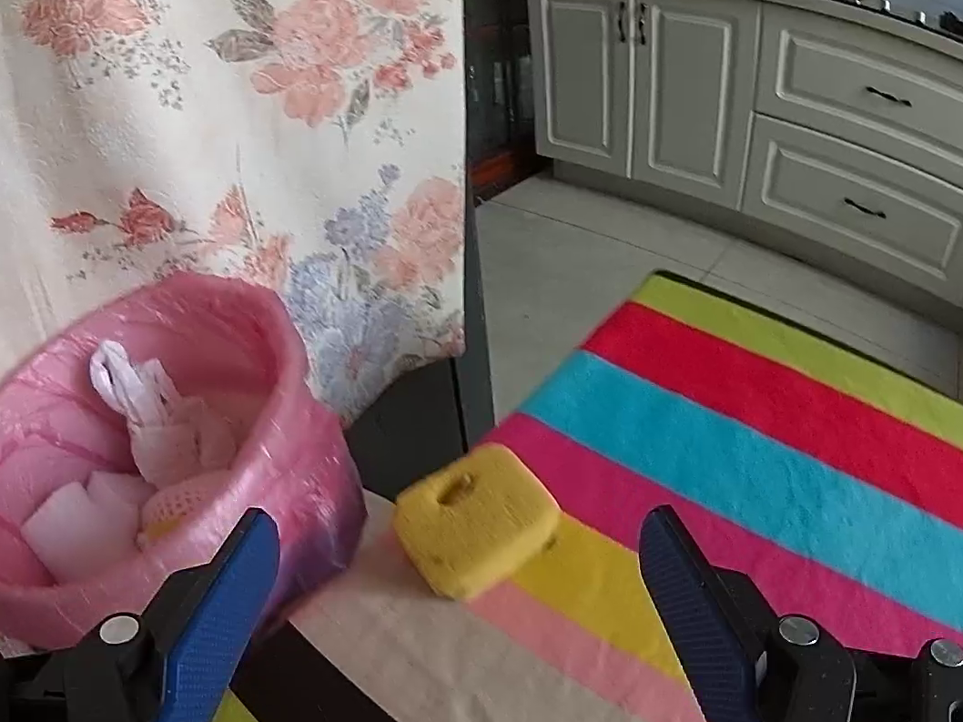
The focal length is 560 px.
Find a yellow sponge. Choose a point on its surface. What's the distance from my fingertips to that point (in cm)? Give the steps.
Where the fingertips would meet: at (462, 529), depth ≈ 12.9 cm
Yellow sponge: at (472, 522), depth ≈ 24.1 cm
Forward = object depth - fingertip depth = 24.1 - 12.9 = 11.2 cm
Right of the fingertips ≈ 0.5 cm
Down from the fingertips ≈ 2.8 cm
Total distance = √(forward² + right² + down²) = √(11.2² + 0.5² + 2.8²) = 11.6 cm
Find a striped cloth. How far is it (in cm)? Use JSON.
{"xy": [876, 505], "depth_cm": 24.3}
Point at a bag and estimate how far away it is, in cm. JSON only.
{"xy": [225, 337], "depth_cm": 35.4}
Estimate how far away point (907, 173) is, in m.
1.030
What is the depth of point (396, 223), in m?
0.527
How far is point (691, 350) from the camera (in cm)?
35.1
